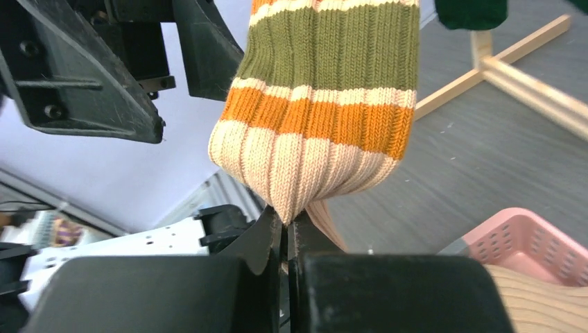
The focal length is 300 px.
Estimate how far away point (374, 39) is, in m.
0.100
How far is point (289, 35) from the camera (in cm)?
10.7
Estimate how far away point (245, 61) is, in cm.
11.7
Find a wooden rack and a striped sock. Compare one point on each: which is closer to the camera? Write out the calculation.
Wooden rack: at (539, 96), depth ≈ 39.7 cm
Striped sock: at (309, 138), depth ≈ 10.3 cm
Depths: 10.3 < 39.7
Closer to the camera: striped sock
